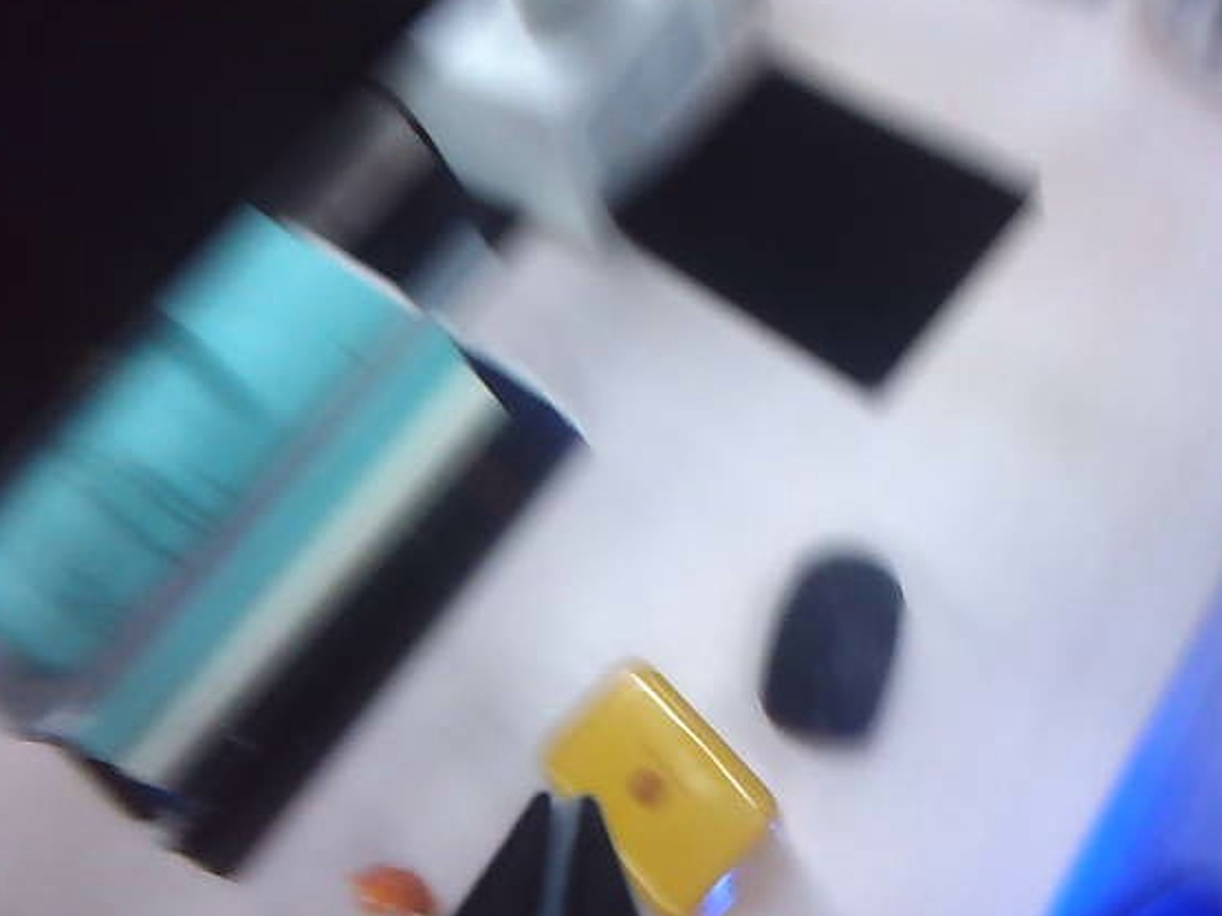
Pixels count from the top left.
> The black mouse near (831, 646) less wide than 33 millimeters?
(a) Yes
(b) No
b
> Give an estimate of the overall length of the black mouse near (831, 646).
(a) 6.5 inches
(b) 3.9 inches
b
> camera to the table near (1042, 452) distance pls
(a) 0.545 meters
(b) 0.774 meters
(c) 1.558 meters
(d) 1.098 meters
a
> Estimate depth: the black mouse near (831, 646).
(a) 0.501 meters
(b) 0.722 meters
a
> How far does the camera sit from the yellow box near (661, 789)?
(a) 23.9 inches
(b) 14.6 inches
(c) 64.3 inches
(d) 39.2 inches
b
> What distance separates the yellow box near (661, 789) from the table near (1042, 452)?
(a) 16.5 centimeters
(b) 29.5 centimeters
b
